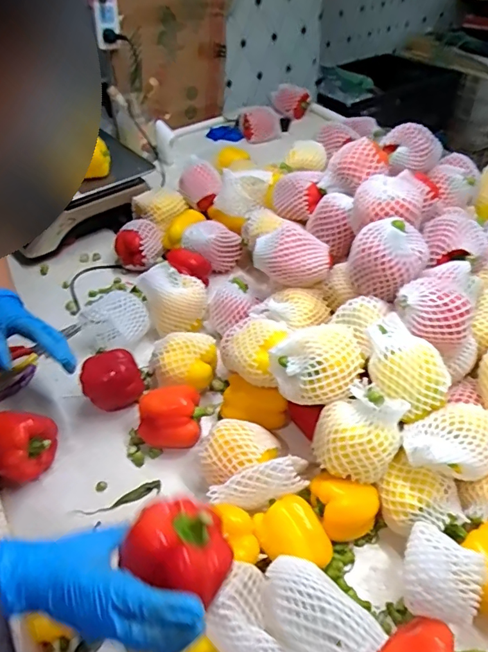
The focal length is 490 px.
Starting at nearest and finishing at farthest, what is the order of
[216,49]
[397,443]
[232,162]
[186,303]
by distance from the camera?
[397,443] → [186,303] → [232,162] → [216,49]

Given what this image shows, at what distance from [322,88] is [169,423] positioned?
5.812 ft

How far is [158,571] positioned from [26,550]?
131 mm

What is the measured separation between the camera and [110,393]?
28.32 inches

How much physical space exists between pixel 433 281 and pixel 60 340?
52.6 centimetres

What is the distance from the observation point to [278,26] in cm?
162.3

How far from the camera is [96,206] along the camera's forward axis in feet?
3.598

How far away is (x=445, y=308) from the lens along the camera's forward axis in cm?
62.0

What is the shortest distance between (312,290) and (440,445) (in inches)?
13.35

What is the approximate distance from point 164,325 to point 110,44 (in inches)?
37.75

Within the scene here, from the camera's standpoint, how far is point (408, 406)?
0.577 meters

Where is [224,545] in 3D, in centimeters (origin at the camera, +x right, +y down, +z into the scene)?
(-1.7, 18.5, 41.1)

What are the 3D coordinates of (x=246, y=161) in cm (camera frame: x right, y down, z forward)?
(0.6, -43.1, 128.0)

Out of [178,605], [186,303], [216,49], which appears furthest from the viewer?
[216,49]

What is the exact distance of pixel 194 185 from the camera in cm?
107.6

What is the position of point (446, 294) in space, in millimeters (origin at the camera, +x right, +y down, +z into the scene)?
(259, -40, 623)

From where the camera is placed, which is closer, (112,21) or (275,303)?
(275,303)

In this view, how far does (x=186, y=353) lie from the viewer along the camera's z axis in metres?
0.745

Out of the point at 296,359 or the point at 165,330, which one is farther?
the point at 165,330

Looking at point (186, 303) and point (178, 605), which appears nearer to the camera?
point (178, 605)

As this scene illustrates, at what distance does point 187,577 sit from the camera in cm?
37.0

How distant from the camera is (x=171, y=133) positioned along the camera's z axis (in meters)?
1.408

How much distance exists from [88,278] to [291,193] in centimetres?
46.7
